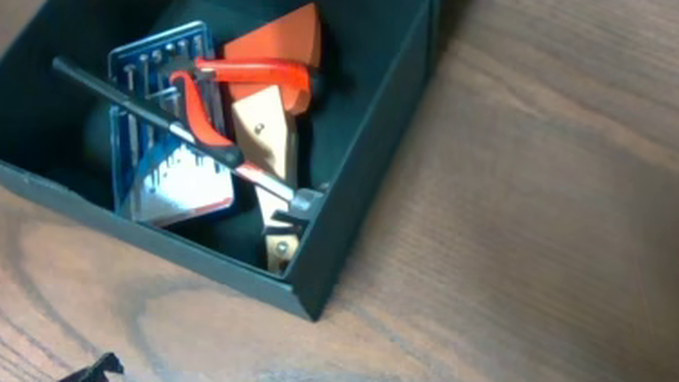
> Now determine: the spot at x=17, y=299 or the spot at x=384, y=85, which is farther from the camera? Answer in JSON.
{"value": "spot at x=17, y=299"}
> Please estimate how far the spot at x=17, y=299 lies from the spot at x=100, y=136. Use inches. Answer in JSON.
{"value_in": 4.3}
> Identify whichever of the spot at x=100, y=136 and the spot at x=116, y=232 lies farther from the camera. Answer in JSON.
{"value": "spot at x=100, y=136"}
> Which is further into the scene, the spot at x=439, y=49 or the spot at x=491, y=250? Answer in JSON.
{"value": "spot at x=439, y=49"}
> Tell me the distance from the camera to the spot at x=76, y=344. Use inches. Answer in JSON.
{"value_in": 13.3}
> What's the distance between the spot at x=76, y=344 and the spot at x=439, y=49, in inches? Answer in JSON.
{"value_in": 11.4}
